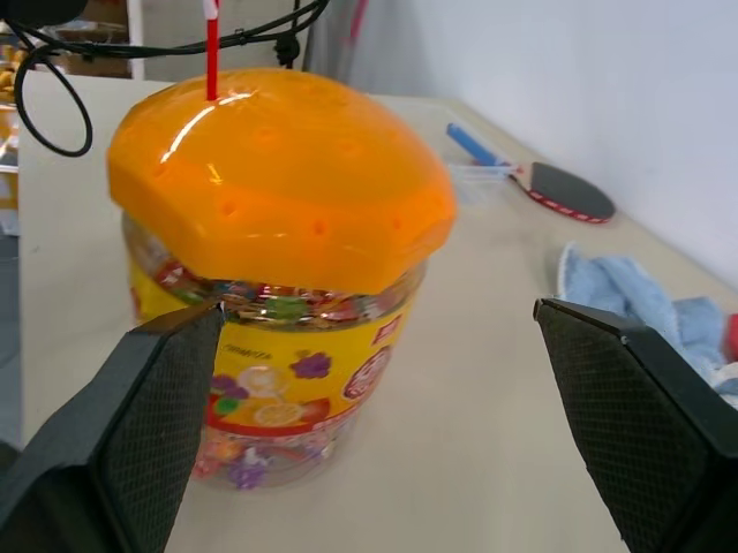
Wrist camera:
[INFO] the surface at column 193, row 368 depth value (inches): 3.3
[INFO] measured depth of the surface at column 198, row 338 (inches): 3.5
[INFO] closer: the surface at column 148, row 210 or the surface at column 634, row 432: surface at column 634, row 432
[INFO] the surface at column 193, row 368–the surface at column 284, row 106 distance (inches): 4.4
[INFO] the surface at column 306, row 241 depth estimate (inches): 5.5
